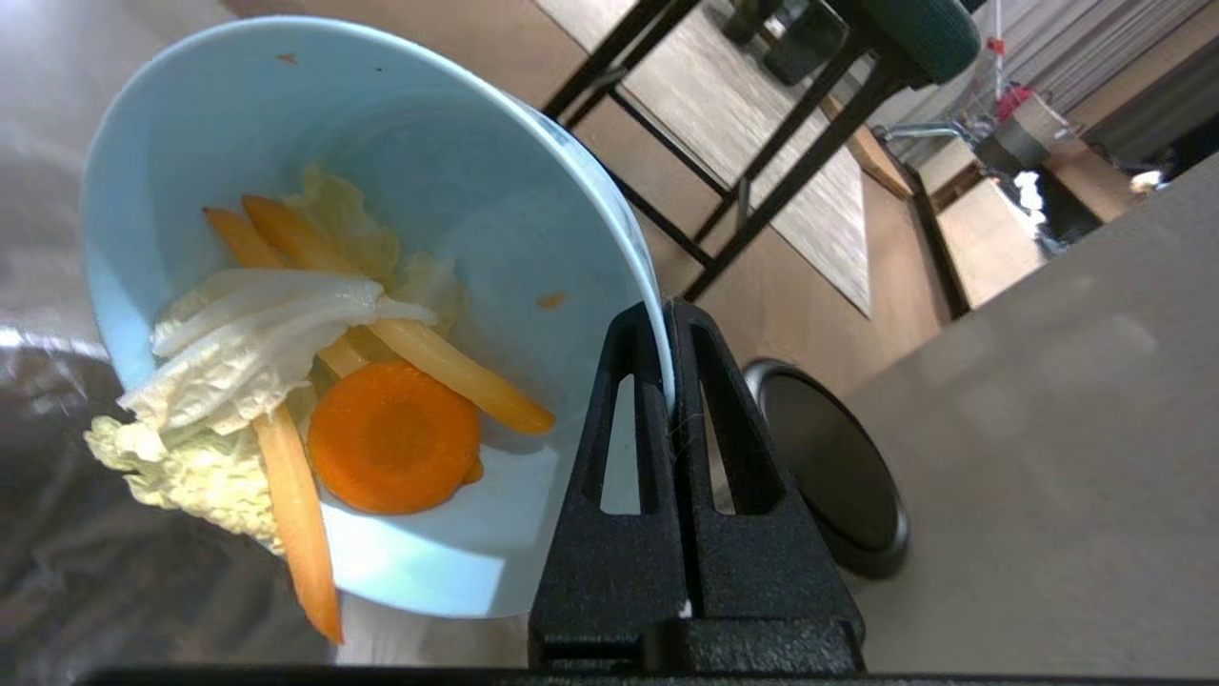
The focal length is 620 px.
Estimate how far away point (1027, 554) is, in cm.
47.8
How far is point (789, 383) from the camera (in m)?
0.551
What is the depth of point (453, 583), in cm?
15.8
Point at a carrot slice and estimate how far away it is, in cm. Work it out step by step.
Position in the image: (391, 425)
Opposite edges: (323, 398), (459, 485)
Apparent size = √((459 − 323)² + (485 − 398)²) = 161 px
Actual size ≈ 4.0 cm
Depth = focal length × actual size ÷ apparent size = 620 × 4.0 ÷ 161 = 15.4 cm
